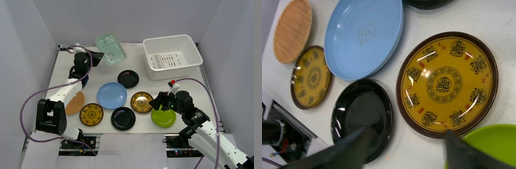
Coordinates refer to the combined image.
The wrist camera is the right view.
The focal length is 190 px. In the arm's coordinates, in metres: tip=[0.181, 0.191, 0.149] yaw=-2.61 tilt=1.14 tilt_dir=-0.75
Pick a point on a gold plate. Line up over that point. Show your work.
Gold plate: pixel (447, 85)
Going straight down, the gripper lands at: (460, 139)
Offset right in the image ≈ -0.014 m
Offset up in the image ≈ 0.078 m
Image right, in the arm's axes = (cos(yaw), sin(yaw)) = (cos(-2.61), sin(-2.61)) = (-0.862, -0.507)
Image up, in the arm's axes = (-sin(yaw), cos(yaw)) = (0.507, -0.862)
Move = offset right · image right + offset up · image up = -0.014 · (-0.862, -0.507) + 0.078 · (0.507, -0.862) = (0.052, -0.060) m
New position = tip + move = (0.181, 0.191) + (0.052, -0.060) = (0.233, 0.131) m
Distance to move = √(0.052² + (-0.060)²) = 0.079 m
Lined up to begin with (within 0.02 m)? 0.079 ≥ 0.02, so no
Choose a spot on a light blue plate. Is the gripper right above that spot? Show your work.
Light blue plate: pixel (364, 33)
Going straight down, the gripper lands at: (460, 139)
Offset right in the image ≈ -0.184 m
Offset up in the image ≈ 0.210 m
Image right, in the arm's axes = (cos(yaw), sin(yaw)) = (cos(-2.61), sin(-2.61)) = (-0.862, -0.507)
Image up, in the arm's axes = (-sin(yaw), cos(yaw)) = (0.507, -0.862)
Move = offset right · image right + offset up · image up = -0.184 · (-0.862, -0.507) + 0.210 · (0.507, -0.862) = (0.265, -0.088) m
New position = tip + move = (0.181, 0.191) + (0.265, -0.088) = (0.446, 0.103) m
Distance to move = √(0.265² + (-0.088)²) = 0.279 m
Lined up (within 0.02 m)? 0.279 ≥ 0.02, so no
